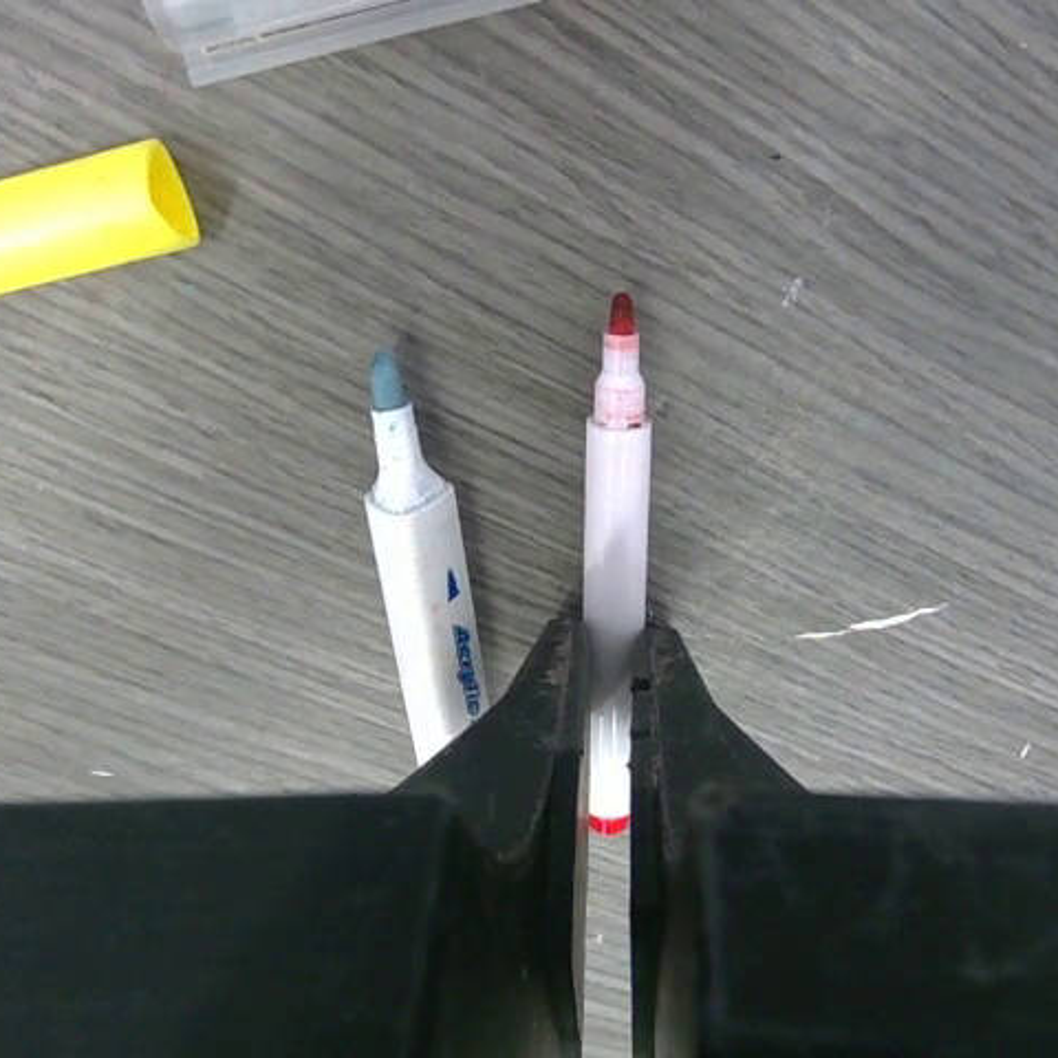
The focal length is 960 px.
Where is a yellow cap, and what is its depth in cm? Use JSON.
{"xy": [73, 219], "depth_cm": 11.1}
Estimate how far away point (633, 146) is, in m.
0.120
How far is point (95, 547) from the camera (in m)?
0.138
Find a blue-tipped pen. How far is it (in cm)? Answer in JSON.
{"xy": [384, 373], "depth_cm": 12.7}
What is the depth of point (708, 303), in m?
0.130
